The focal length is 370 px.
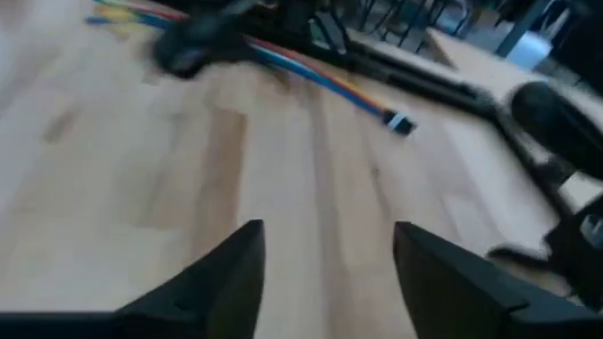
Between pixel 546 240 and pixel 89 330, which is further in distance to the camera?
pixel 546 240

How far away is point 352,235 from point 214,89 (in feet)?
0.682

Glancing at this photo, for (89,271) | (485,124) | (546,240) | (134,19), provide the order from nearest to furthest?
(89,271), (546,240), (134,19), (485,124)

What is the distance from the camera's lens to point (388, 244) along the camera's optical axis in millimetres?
315

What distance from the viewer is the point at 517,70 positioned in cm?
108.0

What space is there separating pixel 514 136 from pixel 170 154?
0.520 m

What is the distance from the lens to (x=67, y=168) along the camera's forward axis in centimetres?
25.0

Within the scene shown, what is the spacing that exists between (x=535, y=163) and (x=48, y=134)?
0.575 m

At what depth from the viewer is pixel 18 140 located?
0.250m

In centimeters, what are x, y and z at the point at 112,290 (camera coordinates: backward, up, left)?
(-20.3, -6.8, 10.5)

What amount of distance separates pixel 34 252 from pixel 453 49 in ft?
3.319

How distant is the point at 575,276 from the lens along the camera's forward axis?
0.333 m

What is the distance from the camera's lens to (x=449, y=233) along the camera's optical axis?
0.358 metres

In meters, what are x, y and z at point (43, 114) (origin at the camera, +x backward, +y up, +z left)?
(-0.275, 0.041, 0.194)

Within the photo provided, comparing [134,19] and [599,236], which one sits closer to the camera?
[599,236]

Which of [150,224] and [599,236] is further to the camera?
[599,236]

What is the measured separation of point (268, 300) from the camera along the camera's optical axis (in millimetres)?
235

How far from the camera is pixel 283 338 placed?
22.0cm

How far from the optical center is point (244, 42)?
249mm

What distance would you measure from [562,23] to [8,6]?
4696 millimetres

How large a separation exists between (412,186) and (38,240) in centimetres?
32.8

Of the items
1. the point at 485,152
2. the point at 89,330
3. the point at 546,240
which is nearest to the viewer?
the point at 89,330

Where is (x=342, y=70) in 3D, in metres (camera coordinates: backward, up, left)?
(-0.542, 0.144, -0.059)
